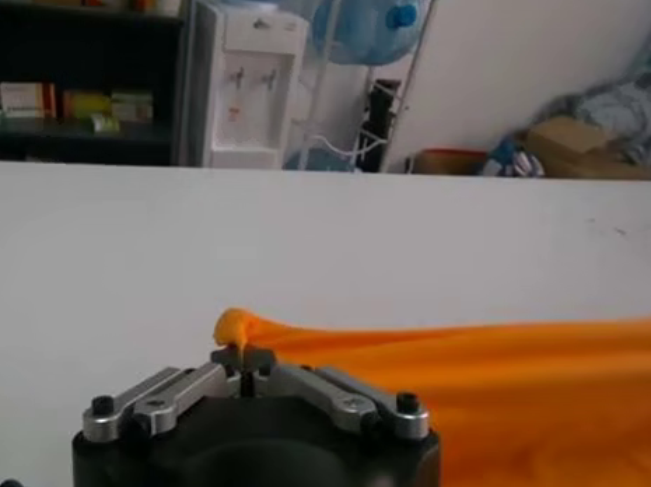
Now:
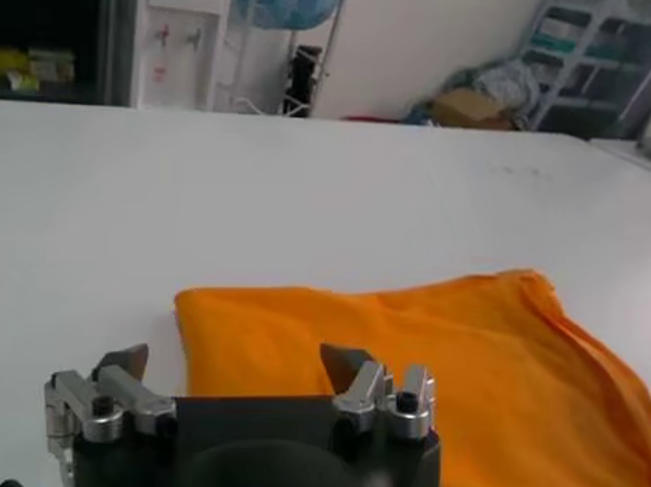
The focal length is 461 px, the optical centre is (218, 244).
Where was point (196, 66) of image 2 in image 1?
[270, 105]
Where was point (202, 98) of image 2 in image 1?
[275, 137]
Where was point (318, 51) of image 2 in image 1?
[397, 84]
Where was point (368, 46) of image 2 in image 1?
[452, 77]
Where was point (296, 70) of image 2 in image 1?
[373, 104]
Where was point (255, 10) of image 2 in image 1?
[331, 48]
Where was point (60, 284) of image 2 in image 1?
[121, 375]
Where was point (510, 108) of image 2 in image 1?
[621, 137]
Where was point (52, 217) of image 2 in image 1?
[118, 296]
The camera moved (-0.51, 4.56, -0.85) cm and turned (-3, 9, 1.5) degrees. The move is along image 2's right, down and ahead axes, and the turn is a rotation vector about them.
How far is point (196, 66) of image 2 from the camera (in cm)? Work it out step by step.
Match in image 1: (270, 105)
Lens distortion: small
Corrected for the turn = (270, 105) rotated by (3, -9, -1.5) degrees = (194, 79)
Disparity in y = 79 − 66 = 13 px
Pixels from centre = 79 − 244 = -165 px
Depth = (focal length × move down − pixels from centre × move ahead) / disparity = (461 × 4.56 − (-165) × (-0.85)) / 13 = (2102.16 − 140.25) / 13 = 1961.91 / 13 = 150.9 cm
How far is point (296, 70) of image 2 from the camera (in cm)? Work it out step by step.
Match in image 1: (373, 104)
Lens distortion: small
Corrected for the turn = (373, 104) rotated by (3, -9, -1.5) degrees = (294, 80)
Disparity in y = 80 − 70 = 10 px
Pixels from centre = 80 − 244 = -164 px
Depth = (focal length × move down − pixels from centre × move ahead) / disparity = (461 × 4.56 − (-164) × (-0.85)) / 10 = (2102.16 − 139.4) / 10 = 1962.76 / 10 = 196.3 cm
